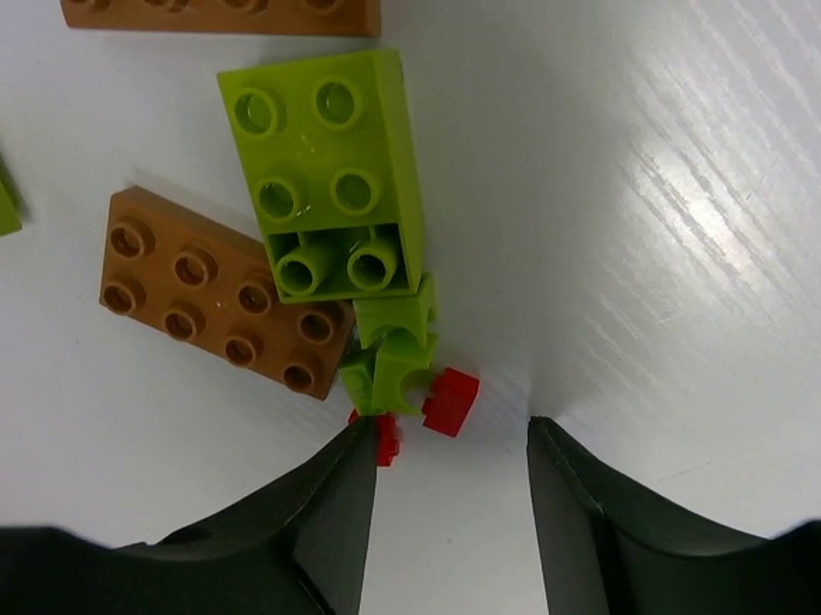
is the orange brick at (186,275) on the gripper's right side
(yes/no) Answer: No.
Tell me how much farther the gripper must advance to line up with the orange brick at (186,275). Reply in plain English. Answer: The fingertips would come level with the orange brick at (186,275) after a forward move of 20 mm.
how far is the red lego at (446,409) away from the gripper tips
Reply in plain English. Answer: From the fingertips, the distance to the red lego at (446,409) comes to 5 mm.
